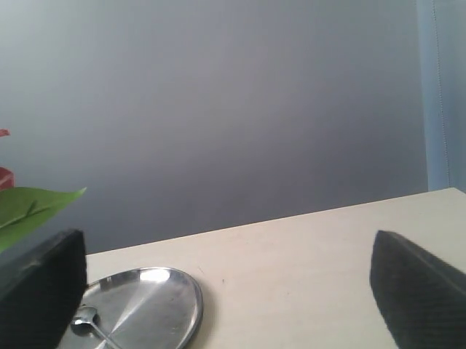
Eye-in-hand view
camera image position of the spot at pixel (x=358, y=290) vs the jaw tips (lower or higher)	lower
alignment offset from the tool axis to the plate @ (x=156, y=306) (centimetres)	left 10.4 / down 30.3
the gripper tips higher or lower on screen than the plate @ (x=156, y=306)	higher
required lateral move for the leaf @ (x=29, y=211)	left
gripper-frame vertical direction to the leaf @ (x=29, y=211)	down
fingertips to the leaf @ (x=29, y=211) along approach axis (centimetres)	12.2
